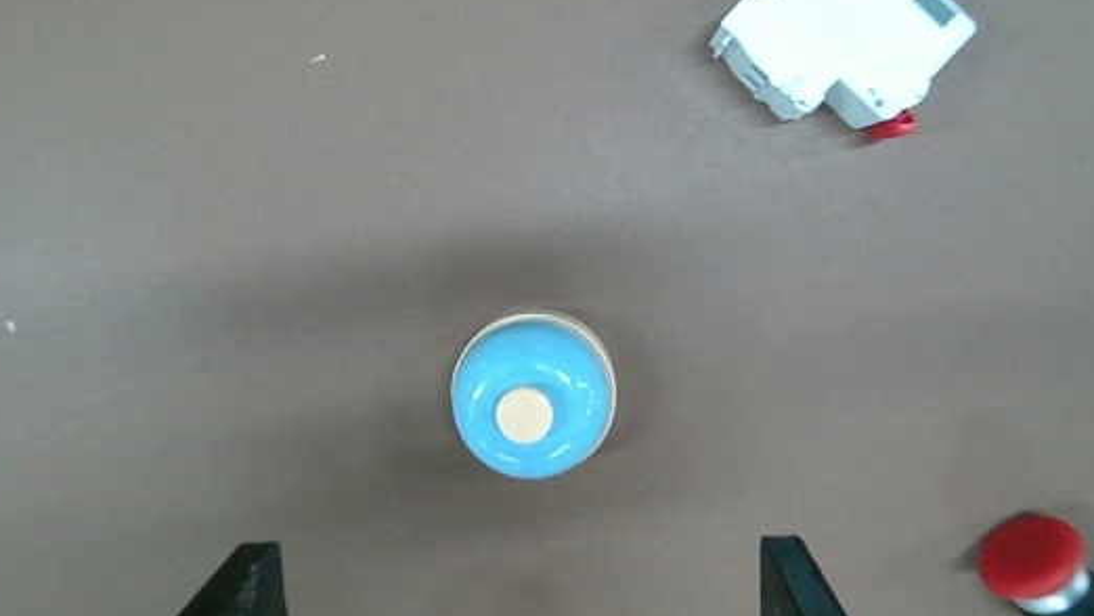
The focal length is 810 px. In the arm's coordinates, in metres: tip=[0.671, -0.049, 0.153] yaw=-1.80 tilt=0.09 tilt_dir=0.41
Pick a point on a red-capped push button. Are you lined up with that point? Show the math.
Red-capped push button: pixel (1051, 573)
Spot straight below the gripper: (559, 411)
Gap right in the image: about 0.175 m
Gap up in the image: about -0.061 m
Image right, in the arm's axes = (cos(yaw), sin(yaw)) = (cos(-1.80), sin(-1.80)) = (-0.227, -0.974)
Image up, in the arm's axes = (-sin(yaw), cos(yaw)) = (0.974, -0.227)
Move = gap right * image right + gap up * image up = 0.175 * (-0.227, -0.974) + (-0.061) * (0.974, -0.227) = (-0.099, -0.157) m
Goal = tip + move = (0.671, -0.049) + (-0.099, -0.157) = (0.572, -0.206) m
Distance to move = sqrt((-0.099)^2 + (-0.157)^2) = 0.186 m
Lined up (within 0.02 m)? 0.186 >= 0.02, so no
